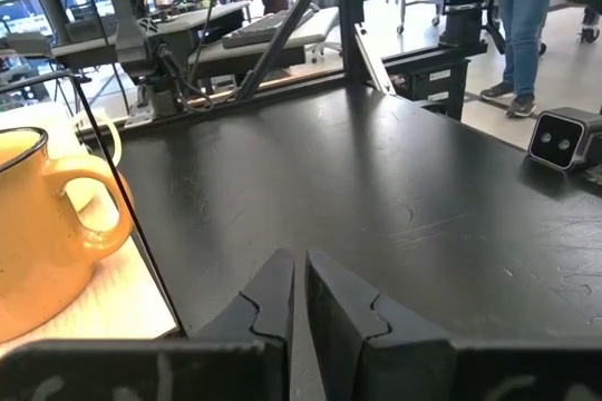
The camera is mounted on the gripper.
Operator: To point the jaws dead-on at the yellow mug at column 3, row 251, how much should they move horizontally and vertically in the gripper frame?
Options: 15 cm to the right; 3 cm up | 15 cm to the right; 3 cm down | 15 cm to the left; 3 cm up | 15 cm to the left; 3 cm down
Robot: 15 cm to the left; 3 cm down
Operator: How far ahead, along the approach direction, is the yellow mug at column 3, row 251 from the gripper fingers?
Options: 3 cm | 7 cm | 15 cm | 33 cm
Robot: 7 cm
